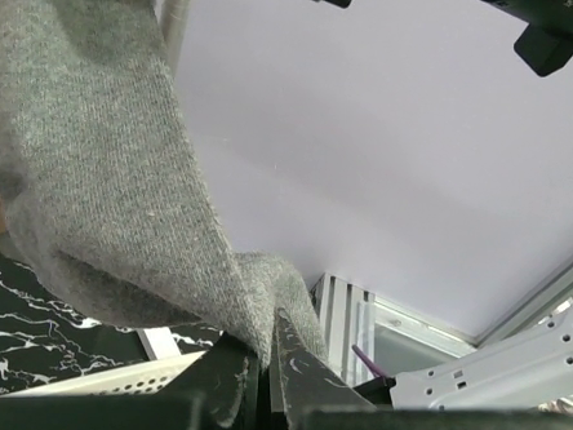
**Question:** camera to the surface at (199, 17) distance pls
**Answer:** ~59 centimetres

**Question:** Need depth of the surface at (413, 366) from the camera.
**Answer:** ~73 centimetres

**Question:** Has the surface at (221, 22) got more than 30 centimetres of space between it and the camera? True or false?
**Answer:** True

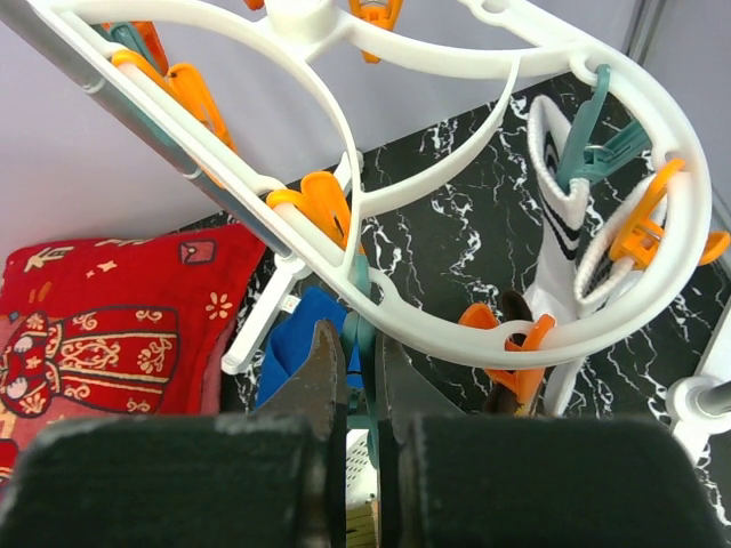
**Question:** camera to the surface at (691, 19) distance pls
**Answer:** ~50 centimetres

**Question:** Need depth of the surface at (379, 315) from the camera.
**Answer:** ~12 centimetres

**Question:** Has the surface at (200, 50) got more than 30 centimetres of space between it and the camera? True or false?
**Answer:** True

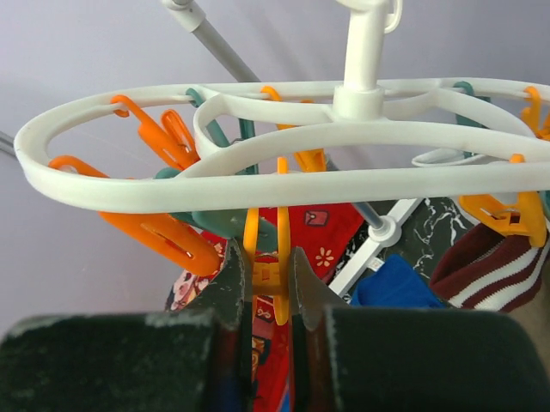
**Question:** camera to the surface at (45, 227) distance pls
**Answer:** ~78 centimetres

**Question:** Need depth of the surface at (385, 161) from the camera.
**Answer:** ~70 centimetres

**Question:** Has the surface at (118, 256) got more than 42 centimetres of space between it and the camera? True or false?
**Answer:** True

